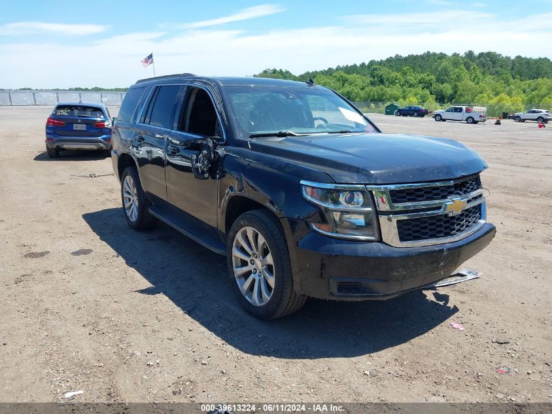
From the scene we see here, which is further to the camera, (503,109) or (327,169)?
(503,109)

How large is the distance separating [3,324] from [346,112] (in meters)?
3.97

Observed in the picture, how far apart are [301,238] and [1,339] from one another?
252 cm

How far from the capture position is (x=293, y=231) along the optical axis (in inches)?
129

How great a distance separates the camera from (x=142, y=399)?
285cm

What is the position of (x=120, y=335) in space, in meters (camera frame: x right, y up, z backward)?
(-1.25, -1.03, -3.61)

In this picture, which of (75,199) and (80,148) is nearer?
(75,199)

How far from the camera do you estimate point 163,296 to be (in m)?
4.34

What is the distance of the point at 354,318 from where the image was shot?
3932 mm

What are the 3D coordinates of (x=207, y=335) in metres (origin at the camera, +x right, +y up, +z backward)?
(-0.55, -1.04, -3.62)

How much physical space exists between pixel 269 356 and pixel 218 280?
1.53 m

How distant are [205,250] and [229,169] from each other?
1.96m

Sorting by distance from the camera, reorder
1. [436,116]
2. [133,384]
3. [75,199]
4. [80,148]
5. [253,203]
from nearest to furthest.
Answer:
[133,384]
[253,203]
[75,199]
[80,148]
[436,116]

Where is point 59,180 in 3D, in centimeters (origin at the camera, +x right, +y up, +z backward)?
(-493, 60, -1025)

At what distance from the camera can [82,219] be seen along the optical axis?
7.15 m

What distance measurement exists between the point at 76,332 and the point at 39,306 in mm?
725

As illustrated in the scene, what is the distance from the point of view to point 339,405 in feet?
9.16

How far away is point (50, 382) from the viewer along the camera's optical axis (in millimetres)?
3005

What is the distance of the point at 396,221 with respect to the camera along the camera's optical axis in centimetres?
317

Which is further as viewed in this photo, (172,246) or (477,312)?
(172,246)

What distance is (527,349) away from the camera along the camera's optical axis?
11.2ft

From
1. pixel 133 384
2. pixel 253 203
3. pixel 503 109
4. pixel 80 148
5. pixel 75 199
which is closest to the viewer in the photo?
pixel 133 384

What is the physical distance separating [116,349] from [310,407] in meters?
1.57
